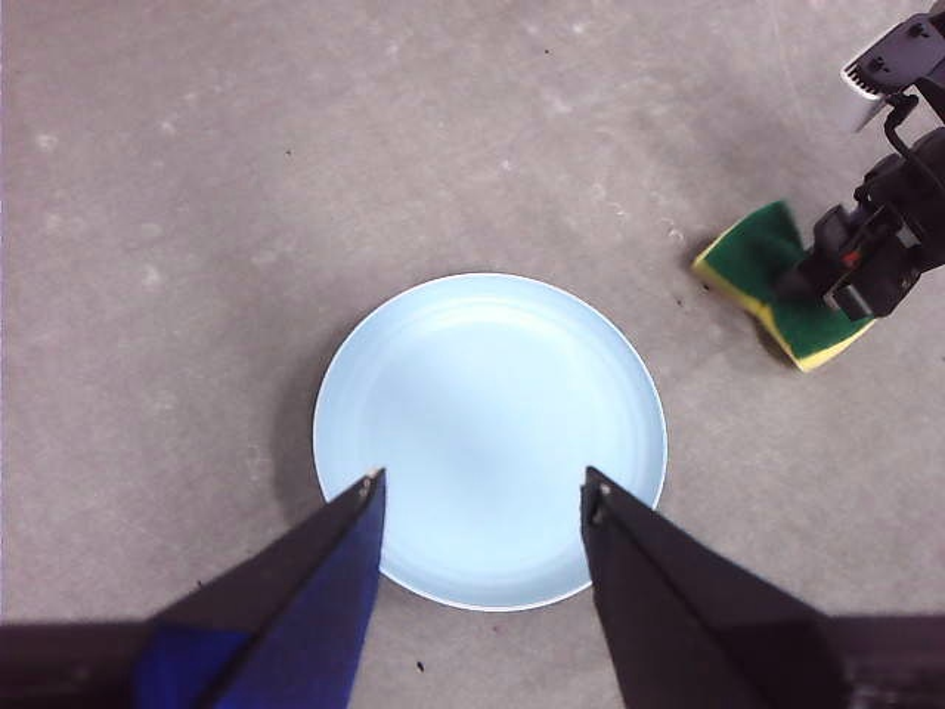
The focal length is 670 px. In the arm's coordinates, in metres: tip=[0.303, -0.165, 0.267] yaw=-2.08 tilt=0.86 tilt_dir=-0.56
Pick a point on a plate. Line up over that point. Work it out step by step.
Plate: pixel (483, 384)
Going straight down, the gripper lands at: (459, 639)
Gap right in the image ≈ 0.013 m
Gap up in the image ≈ 0.146 m
Image right, in the arm's axes = (cos(yaw), sin(yaw)) = (cos(-2.08), sin(-2.08)) = (-0.487, -0.873)
Image up, in the arm's axes = (-sin(yaw), cos(yaw)) = (0.873, -0.487)
Move = gap right × image right + gap up × image up = 0.013 × (-0.487, -0.873) + 0.146 × (0.873, -0.487) = (0.121, -0.082) m
Goal = tip + move = (0.303, -0.165) + (0.121, -0.082) = (0.424, -0.247) m
Length of the move = √(0.121² + (-0.082)²) = 0.146 m
Already lined up (within 0.02 m)? 0.146 ≥ 0.02, so no
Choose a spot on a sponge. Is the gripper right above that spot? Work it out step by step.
Sponge: pixel (743, 265)
Going straight down, the gripper lands at: (459, 639)
Gap right in the image ≈ 0.183 m
Gap up in the image ≈ 0.226 m
Image right, in the arm's axes = (cos(yaw), sin(yaw)) = (cos(-2.08), sin(-2.08)) = (-0.487, -0.873)
Image up, in the arm's axes = (-sin(yaw), cos(yaw)) = (0.873, -0.487)
Move = gap right × image right + gap up × image up = 0.183 × (-0.487, -0.873) + 0.226 × (0.873, -0.487) = (0.108, -0.270) m
Goal = tip + move = (0.303, -0.165) + (0.108, -0.270) = (0.411, -0.435) m
Length of the move = √(0.108² + (-0.270)²) = 0.291 m
Lined up (within 0.02 m)? 0.291 ≥ 0.02, so no
